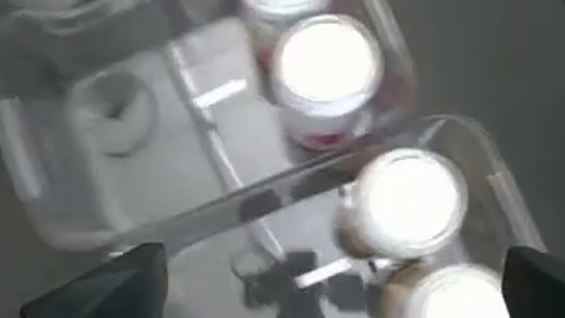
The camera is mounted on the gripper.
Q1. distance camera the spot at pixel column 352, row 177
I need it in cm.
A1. 43.3 cm

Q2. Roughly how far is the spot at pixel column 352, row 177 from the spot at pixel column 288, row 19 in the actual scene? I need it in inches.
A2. 6.0 in

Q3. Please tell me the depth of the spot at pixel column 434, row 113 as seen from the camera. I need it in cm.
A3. 44.2 cm

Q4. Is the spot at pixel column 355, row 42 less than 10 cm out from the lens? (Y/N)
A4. N

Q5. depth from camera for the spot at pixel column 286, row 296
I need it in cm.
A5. 41.8 cm

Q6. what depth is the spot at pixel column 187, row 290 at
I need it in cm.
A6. 41.9 cm

